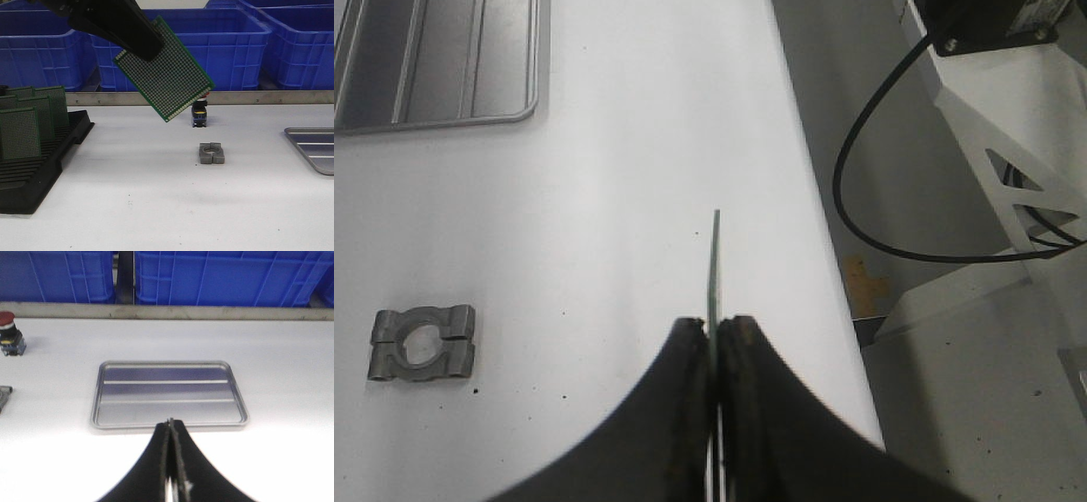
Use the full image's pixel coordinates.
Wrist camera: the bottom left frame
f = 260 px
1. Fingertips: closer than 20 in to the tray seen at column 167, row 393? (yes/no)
yes
